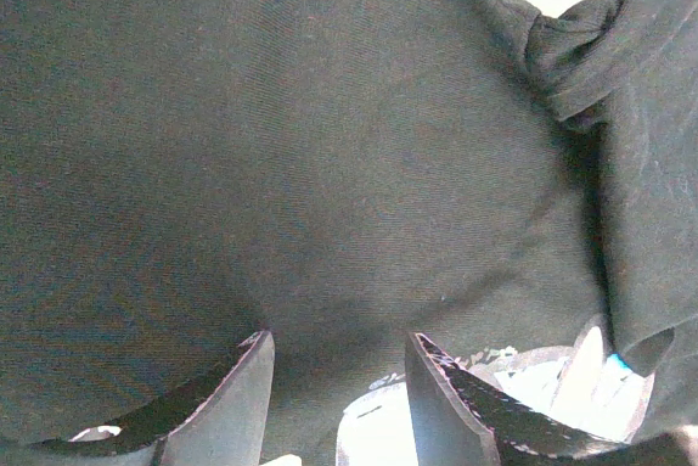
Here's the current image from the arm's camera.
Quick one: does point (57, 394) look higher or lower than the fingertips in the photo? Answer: lower
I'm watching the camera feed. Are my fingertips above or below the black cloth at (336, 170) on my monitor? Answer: below
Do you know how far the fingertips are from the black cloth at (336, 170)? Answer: 5.2 centimetres
